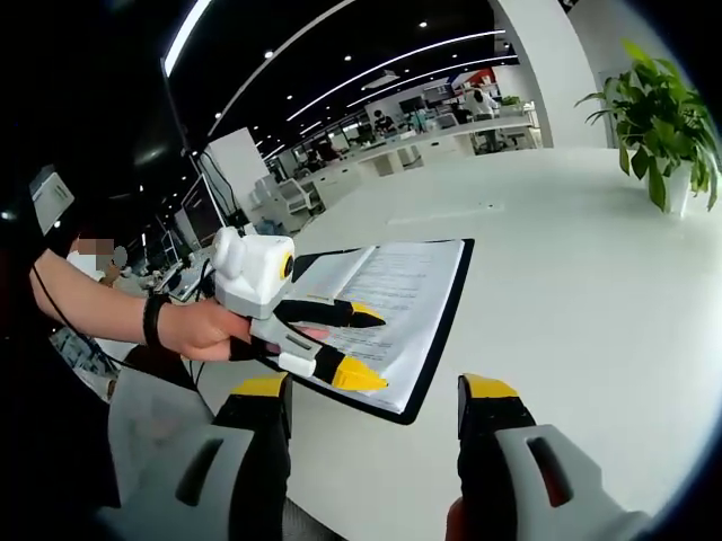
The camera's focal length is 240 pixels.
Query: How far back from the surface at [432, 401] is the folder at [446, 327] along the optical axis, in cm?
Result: 6.7
